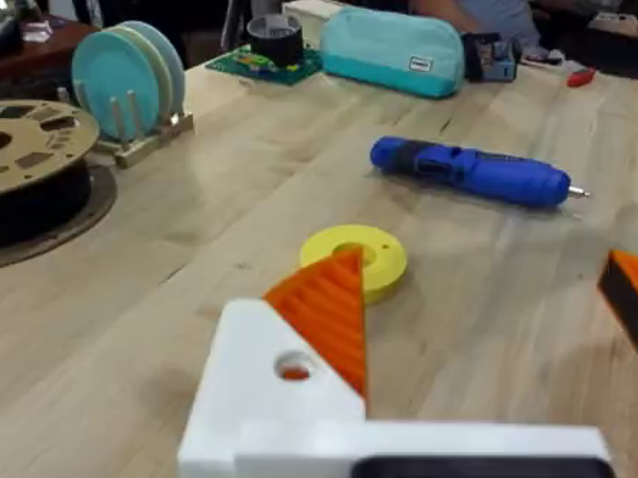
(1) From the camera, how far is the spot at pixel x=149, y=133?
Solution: 61.8cm
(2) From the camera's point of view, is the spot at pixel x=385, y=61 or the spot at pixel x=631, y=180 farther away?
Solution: The spot at pixel x=385, y=61
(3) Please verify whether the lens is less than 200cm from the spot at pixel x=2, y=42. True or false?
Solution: True
